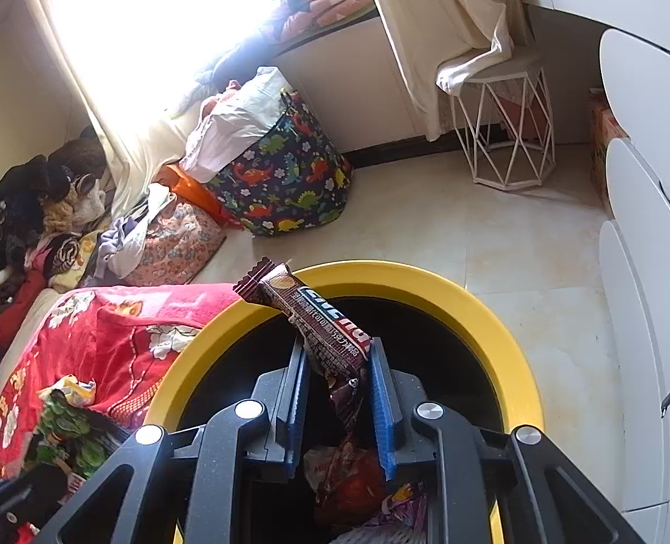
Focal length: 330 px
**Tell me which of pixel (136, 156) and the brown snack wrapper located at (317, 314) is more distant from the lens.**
Pixel (136, 156).

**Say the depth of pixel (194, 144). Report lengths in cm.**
107.5 cm.

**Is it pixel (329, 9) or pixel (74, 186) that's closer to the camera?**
Pixel (329, 9).

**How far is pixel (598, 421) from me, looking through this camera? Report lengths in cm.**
42.8 cm.

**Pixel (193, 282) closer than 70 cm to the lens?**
No.

